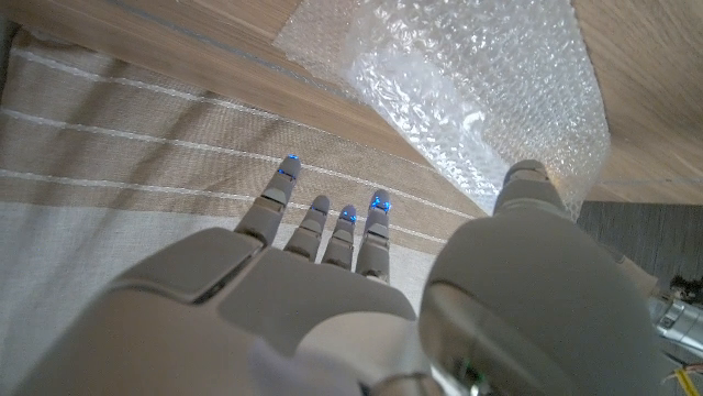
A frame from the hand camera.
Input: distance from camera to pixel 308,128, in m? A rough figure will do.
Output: It's roughly 0.70 metres from the lens.
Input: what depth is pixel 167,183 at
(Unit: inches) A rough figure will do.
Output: About 23 inches.
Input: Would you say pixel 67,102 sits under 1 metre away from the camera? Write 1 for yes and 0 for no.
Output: 1
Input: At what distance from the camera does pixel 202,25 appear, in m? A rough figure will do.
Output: I'd say 0.35 metres.
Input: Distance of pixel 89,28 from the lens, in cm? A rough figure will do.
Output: 42 centimetres.
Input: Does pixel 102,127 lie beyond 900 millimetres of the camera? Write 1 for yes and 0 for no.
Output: 0
